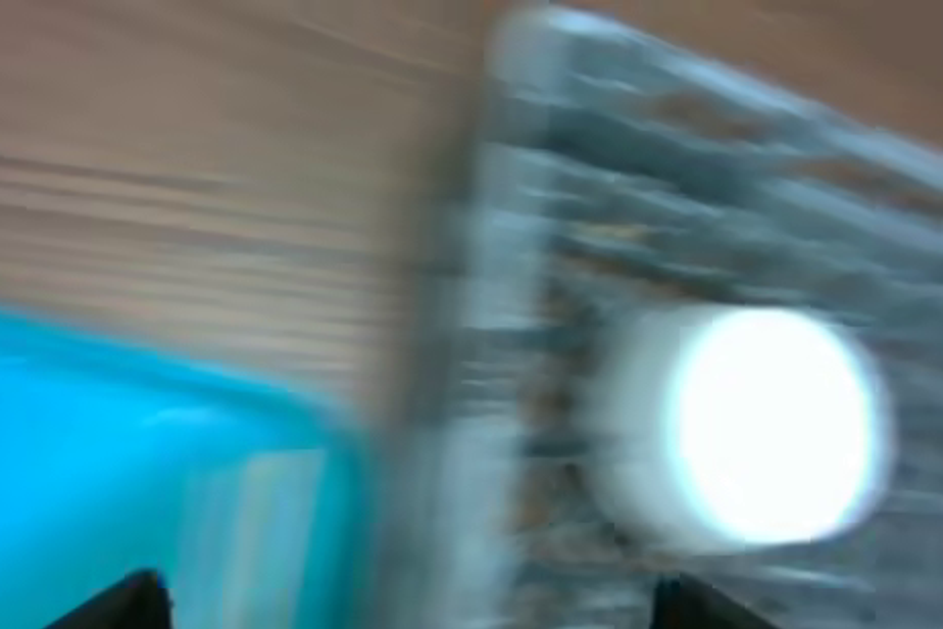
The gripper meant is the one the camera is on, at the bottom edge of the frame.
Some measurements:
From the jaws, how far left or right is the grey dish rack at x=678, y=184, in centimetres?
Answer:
right 13.8
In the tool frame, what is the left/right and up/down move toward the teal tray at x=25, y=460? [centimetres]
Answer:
left 15.7 / down 7.4
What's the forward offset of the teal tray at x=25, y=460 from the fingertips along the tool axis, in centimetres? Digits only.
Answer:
15.3
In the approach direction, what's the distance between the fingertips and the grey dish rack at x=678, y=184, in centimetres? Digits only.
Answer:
28.5
